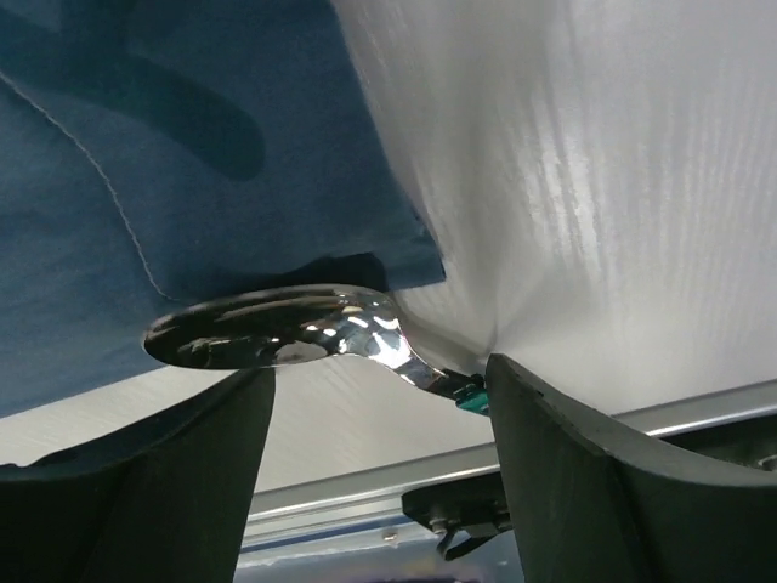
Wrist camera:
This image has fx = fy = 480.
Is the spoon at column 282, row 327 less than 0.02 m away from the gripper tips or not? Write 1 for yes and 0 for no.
0
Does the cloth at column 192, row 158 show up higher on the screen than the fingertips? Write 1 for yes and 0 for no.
1.
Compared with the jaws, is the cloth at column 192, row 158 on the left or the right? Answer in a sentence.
The cloth at column 192, row 158 is positioned to the gripper's left.
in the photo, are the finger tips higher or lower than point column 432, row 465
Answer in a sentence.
In the photo, the finger tips appear higher than point column 432, row 465.
